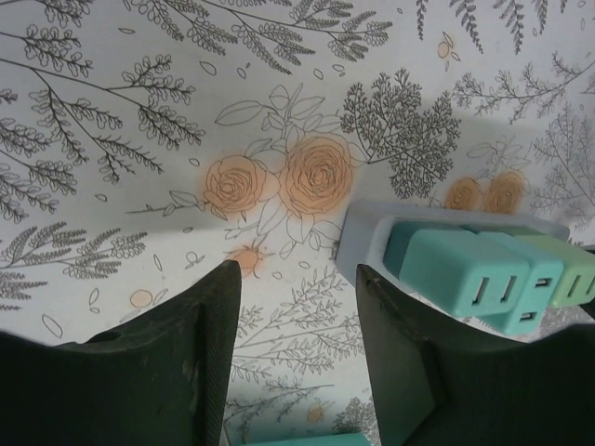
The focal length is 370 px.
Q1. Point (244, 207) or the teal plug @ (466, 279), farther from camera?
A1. Between point (244, 207) and the teal plug @ (466, 279), the object deeper in the scene is point (244, 207).

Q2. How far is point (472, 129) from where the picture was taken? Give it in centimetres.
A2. The depth of point (472, 129) is 21.1 cm.

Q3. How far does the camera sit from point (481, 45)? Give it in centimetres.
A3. Point (481, 45) is at a depth of 19.1 cm.

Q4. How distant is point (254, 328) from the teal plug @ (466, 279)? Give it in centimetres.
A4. Taking depth into account, the teal plug @ (466, 279) and point (254, 328) are 10.9 cm apart.

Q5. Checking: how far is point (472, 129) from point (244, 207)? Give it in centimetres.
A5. The straight-line distance between point (472, 129) and point (244, 207) is 14.3 cm.

